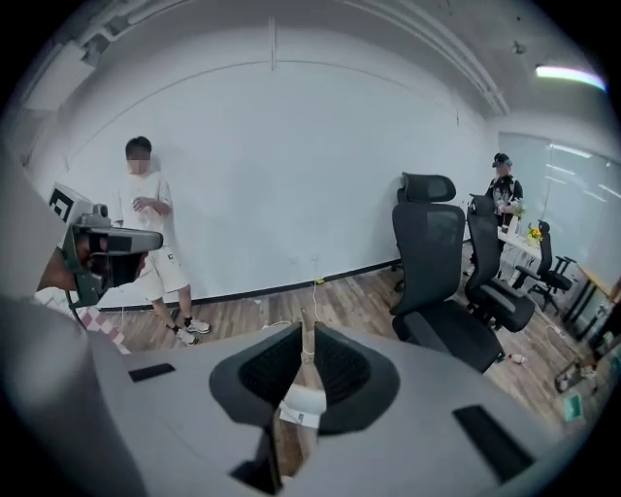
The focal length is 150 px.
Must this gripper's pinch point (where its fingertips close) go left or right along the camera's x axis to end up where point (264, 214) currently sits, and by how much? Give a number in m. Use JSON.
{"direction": "left", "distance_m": 0.374}

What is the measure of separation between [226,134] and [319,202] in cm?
92.7

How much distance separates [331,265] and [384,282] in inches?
25.34

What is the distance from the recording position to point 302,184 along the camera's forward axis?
1.134 metres

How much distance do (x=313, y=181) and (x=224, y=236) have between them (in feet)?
2.947

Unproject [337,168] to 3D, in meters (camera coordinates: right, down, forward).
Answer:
(0.229, -0.703, 1.129)

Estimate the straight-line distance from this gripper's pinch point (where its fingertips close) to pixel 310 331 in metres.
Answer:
1.156

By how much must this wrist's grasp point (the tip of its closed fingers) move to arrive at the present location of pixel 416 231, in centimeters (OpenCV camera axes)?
(50.4, -14.6, 48.4)

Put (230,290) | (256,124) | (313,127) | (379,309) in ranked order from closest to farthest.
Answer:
(256,124), (313,127), (379,309), (230,290)

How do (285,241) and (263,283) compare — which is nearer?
(285,241)

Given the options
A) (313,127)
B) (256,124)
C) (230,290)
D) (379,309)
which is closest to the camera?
(256,124)

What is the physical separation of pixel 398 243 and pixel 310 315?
96.4cm

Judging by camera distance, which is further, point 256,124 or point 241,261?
point 241,261

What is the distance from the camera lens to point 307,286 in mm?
1573

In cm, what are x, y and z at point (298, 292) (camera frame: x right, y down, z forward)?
(-12.4, 43.7, 151.2)

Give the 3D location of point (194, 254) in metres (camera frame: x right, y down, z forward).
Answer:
(-1.082, 0.031, 1.163)

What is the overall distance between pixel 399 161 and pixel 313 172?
2.969 ft

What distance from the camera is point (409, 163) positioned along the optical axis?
122.4 centimetres

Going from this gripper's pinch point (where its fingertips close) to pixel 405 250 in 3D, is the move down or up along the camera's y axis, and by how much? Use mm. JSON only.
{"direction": "up", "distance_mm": 55}

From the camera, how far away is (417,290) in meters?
0.609

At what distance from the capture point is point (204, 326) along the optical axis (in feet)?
3.509

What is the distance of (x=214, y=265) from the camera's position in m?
1.255

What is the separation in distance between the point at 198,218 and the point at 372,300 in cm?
174.4

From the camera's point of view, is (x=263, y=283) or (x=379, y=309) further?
(x=263, y=283)

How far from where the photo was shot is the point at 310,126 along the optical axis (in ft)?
3.073

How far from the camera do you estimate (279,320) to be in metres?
1.203

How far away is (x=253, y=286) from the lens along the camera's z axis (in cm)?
144.6
